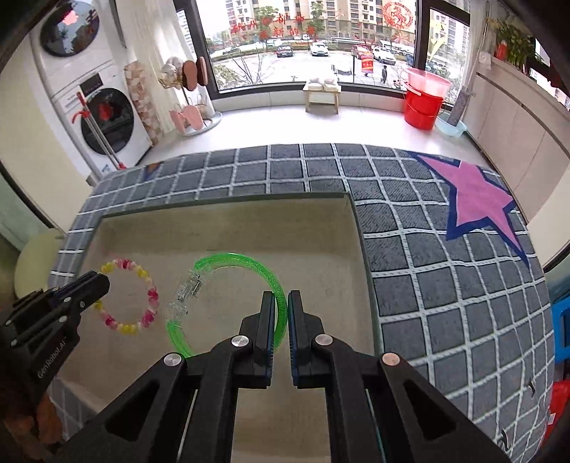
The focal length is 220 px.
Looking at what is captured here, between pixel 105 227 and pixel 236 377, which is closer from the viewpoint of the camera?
pixel 236 377

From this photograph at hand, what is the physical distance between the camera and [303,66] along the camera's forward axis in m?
1.33

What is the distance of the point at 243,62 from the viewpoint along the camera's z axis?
1328 millimetres

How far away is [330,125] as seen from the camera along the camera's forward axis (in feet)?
4.34

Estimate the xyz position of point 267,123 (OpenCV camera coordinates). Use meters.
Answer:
(-0.087, -0.871, 1.418)

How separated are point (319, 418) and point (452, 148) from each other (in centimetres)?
183.5

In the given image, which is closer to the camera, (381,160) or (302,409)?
(302,409)

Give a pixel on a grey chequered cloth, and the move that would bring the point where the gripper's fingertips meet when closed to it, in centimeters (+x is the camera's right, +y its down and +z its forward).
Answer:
(427,285), offset (12.9, 0.0, 2.9)

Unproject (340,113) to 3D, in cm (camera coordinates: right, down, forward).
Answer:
(46.7, -99.6, 141.8)

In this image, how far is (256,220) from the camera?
19.7cm

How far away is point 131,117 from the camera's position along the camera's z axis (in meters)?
1.16

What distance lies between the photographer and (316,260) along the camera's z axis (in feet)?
0.60

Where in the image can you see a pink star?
[477, 199]

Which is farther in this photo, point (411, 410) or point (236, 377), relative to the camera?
point (236, 377)

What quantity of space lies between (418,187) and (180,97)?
185.8cm

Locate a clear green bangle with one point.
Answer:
[242,258]

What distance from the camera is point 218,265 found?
0.13 metres

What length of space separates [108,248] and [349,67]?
192.8 cm

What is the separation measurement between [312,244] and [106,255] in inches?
9.79

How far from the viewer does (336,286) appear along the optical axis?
0.17 metres
